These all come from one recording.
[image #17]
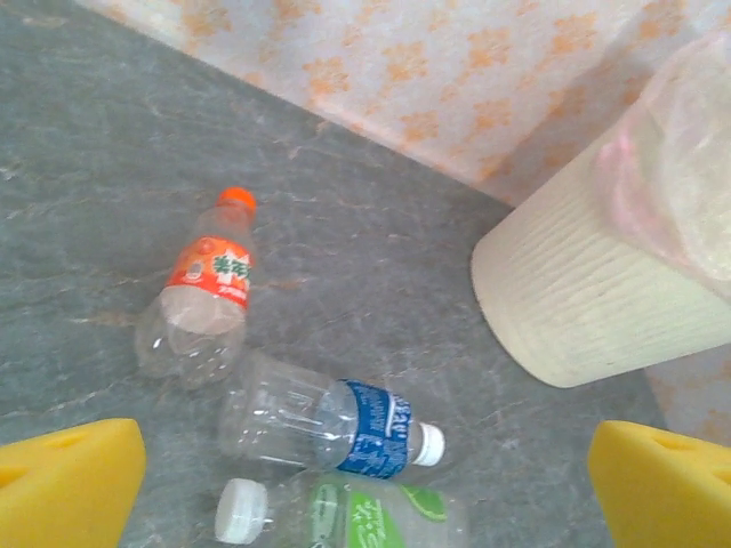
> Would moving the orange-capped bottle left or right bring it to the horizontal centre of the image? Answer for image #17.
right
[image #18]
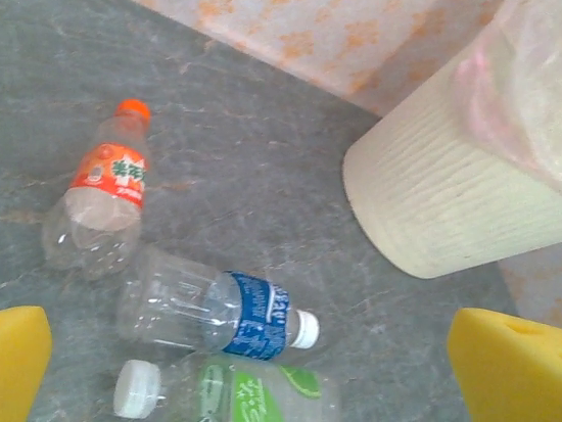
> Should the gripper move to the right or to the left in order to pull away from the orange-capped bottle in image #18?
right
